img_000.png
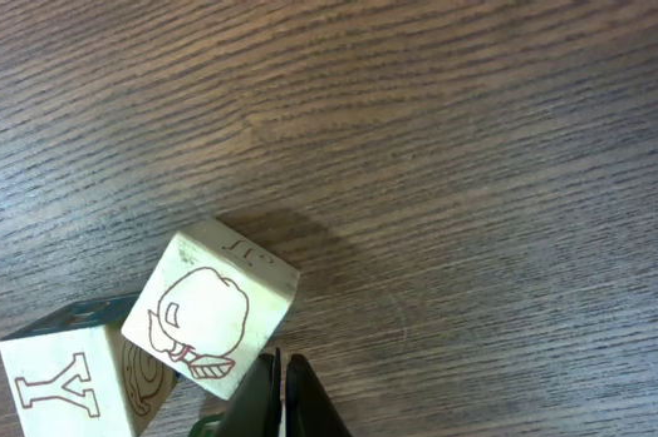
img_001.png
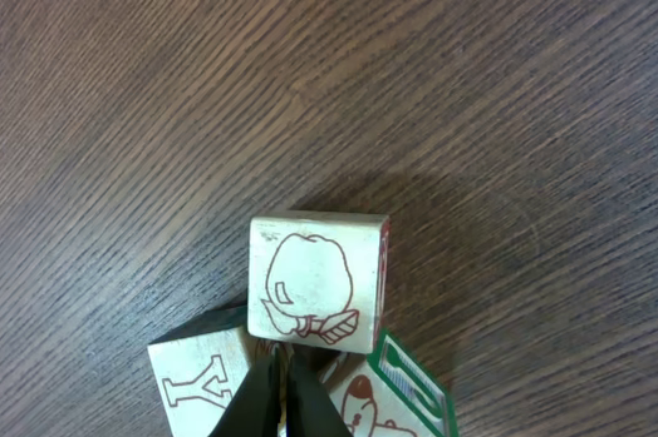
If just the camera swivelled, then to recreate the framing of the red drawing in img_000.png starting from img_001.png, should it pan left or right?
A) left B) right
B
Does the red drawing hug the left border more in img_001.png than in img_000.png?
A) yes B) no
B
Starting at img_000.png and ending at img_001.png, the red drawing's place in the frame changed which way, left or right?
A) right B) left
A
